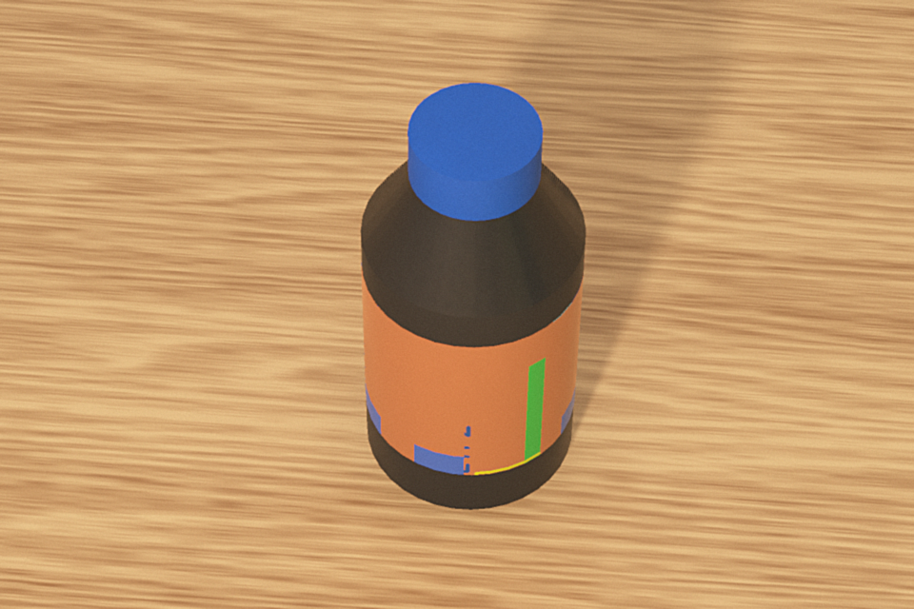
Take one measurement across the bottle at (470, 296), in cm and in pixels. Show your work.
Physical size ~ 5.1 cm
Edge pixels: (362, 296), (581, 296)
Size in pixels = 581 - 362 = 219 px
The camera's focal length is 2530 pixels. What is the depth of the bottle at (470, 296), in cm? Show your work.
Depth = focal length * physical size / size in pixels = 2530 * 5.1 / 219 = 58.9 cm
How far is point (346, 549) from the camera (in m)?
0.62
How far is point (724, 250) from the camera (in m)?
0.68
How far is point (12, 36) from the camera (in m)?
0.73
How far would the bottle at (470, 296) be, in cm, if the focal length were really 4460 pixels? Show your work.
Depth = focal length * physical size / size in pixels = 4460 * 5.1 / 219 = 103.9 cm
